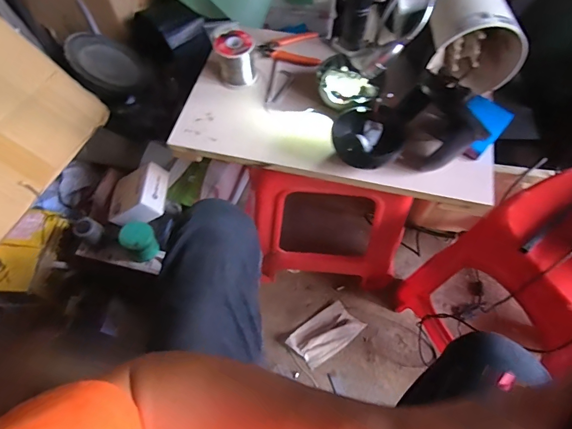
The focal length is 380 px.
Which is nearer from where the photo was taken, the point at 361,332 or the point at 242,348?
the point at 242,348

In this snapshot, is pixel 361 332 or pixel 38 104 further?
pixel 361 332

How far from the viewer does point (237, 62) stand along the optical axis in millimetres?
619

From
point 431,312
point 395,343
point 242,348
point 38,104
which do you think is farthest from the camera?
point 395,343

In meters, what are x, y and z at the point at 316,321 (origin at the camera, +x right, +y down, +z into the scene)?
(0.071, 0.253, 0.894)

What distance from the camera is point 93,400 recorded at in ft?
0.85

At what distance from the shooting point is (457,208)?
566 mm

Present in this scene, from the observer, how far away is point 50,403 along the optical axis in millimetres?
254

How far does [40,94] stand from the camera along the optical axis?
0.71 meters

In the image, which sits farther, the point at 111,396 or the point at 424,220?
the point at 424,220

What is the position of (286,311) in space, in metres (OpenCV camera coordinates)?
(0.002, 0.237, 0.919)

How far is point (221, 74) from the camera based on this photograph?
64.5 cm

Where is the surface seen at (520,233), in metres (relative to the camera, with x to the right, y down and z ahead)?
(0.337, 0.027, 0.542)

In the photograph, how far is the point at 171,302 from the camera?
47.2cm

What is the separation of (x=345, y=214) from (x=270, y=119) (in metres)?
0.48

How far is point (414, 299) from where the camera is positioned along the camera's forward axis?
33.12 inches

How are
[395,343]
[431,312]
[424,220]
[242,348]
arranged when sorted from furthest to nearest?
1. [424,220]
2. [395,343]
3. [431,312]
4. [242,348]

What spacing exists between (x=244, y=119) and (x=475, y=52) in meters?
0.38

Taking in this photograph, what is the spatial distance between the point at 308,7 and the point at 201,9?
0.31m

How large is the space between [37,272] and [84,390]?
62.8cm

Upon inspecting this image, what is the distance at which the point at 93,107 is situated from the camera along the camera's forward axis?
0.77 meters

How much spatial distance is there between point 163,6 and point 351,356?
3.237 feet

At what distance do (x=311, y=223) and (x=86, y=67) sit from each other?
667 mm
